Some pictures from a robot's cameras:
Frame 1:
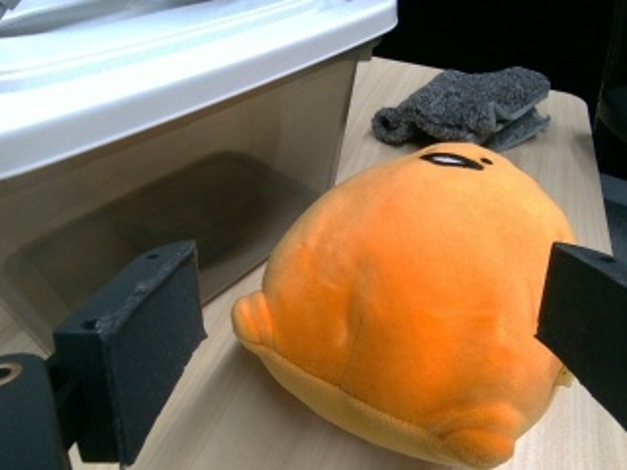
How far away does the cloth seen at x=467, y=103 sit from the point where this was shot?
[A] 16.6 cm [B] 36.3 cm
[B]
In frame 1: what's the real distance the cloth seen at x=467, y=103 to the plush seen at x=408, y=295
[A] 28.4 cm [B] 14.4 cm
[A]
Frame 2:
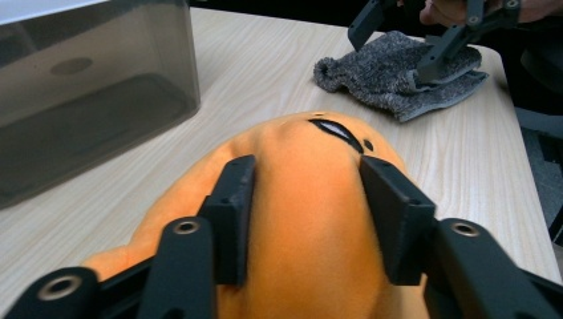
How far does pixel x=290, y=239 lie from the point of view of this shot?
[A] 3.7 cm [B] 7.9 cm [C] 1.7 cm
[B]
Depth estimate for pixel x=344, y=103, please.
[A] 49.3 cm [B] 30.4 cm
[B]
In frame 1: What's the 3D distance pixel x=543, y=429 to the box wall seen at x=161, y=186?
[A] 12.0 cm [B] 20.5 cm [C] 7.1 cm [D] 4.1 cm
[B]
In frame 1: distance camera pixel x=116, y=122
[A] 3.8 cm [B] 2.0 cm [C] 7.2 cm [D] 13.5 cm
[D]
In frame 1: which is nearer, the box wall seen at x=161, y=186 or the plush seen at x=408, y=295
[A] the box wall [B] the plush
[B]
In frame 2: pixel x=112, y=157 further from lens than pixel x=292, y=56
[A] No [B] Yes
[A]
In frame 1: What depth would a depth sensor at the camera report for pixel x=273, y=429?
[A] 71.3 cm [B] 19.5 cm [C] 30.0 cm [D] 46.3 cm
[B]
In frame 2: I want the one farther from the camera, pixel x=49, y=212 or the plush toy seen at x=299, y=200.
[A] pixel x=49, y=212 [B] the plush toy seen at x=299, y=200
[A]
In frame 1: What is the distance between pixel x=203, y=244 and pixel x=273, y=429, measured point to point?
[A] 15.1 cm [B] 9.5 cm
[B]
